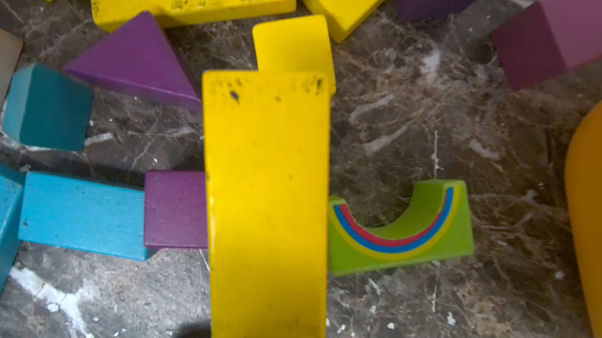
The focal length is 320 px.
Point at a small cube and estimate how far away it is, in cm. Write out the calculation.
Location: (46, 115)
Edges: (41, 146), (55, 71)
Size in pixels = sqrt((55 - 41)**2 + (146 - 71)**2) = 76 px
Physical size ~ 2.9 cm
Distance = focal length * physical size / size in pixels = 320 * 2.9 / 76 = 12.2 cm
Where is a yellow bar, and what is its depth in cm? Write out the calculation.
Location: (266, 110)
Edges: (210, 255), (326, 255)
Size in pixels = 326 - 210 = 116 px
Physical size ~ 2.8 cm
Distance = focal length * physical size / size in pixels = 320 * 2.8 / 116 = 7.7 cm
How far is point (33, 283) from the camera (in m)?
0.158
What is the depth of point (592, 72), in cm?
15.6
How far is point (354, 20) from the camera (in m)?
0.142
